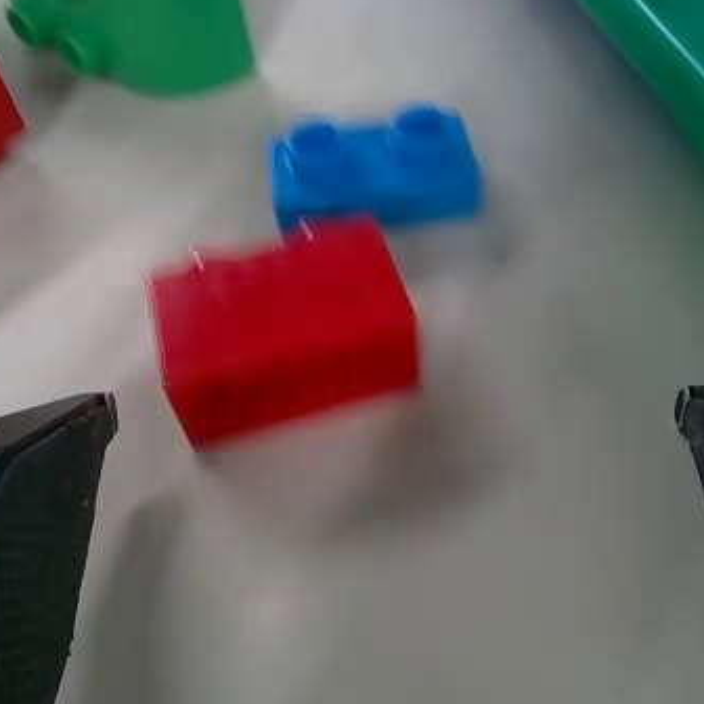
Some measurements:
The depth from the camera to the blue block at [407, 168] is 128 millimeters.
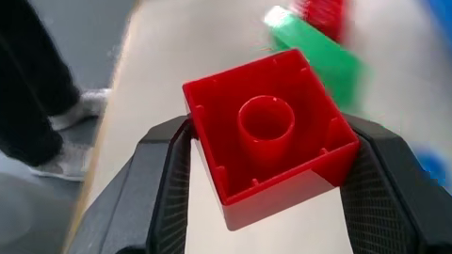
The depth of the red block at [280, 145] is 84 millimeters.
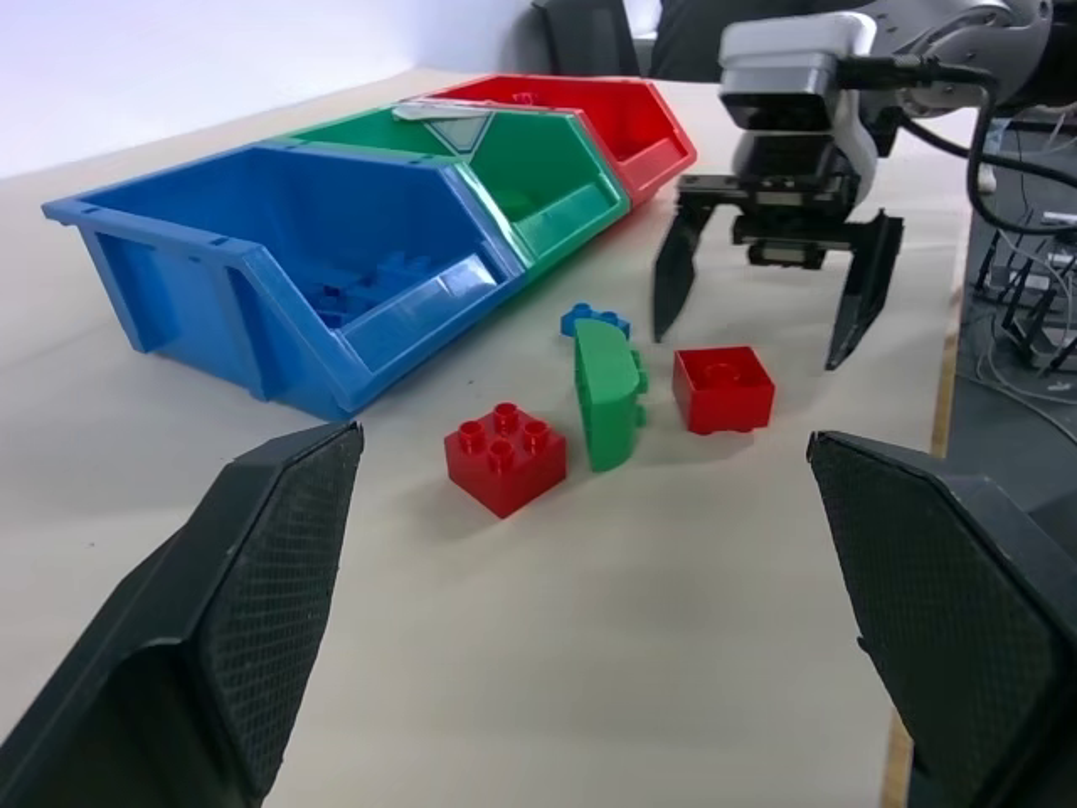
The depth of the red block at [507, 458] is 218 millimeters.
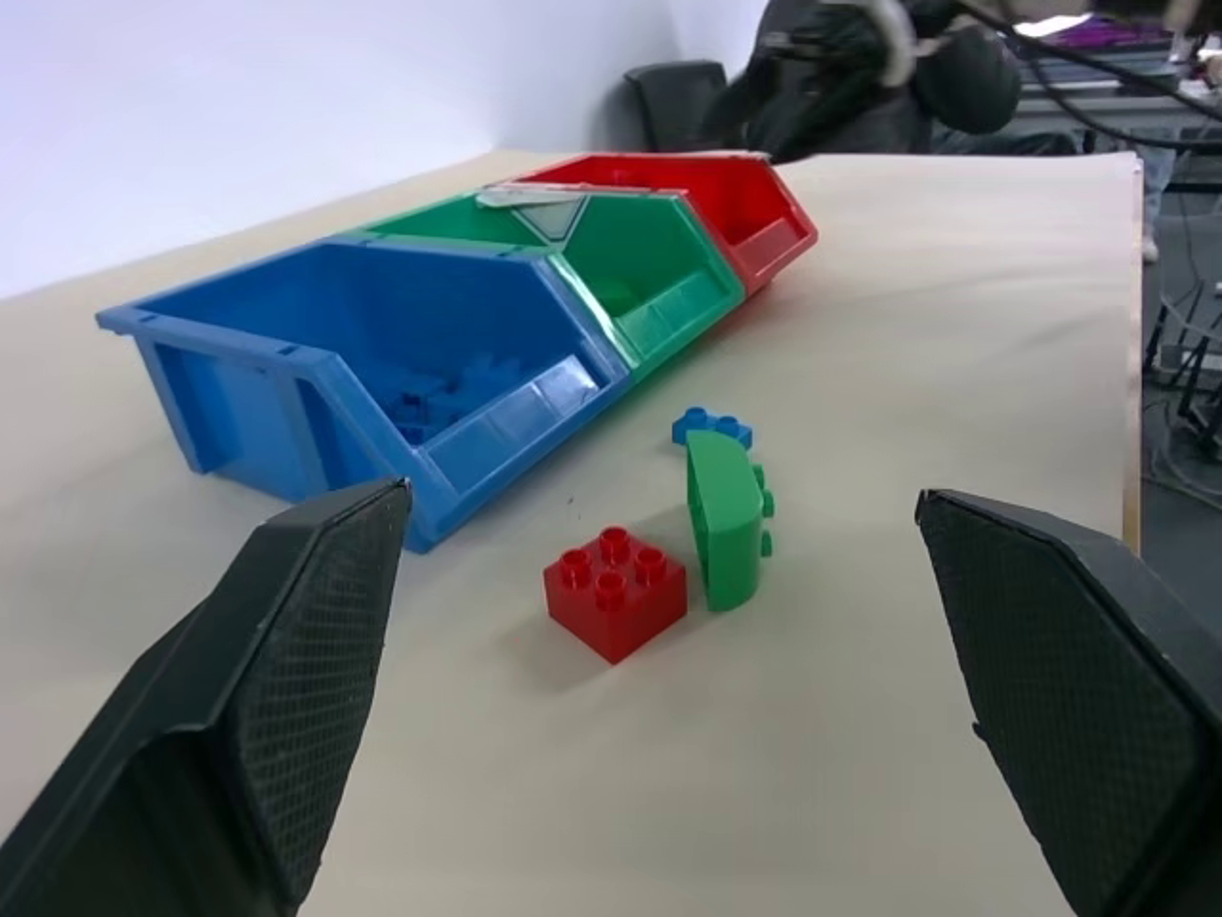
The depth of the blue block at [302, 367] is 239 millimeters.
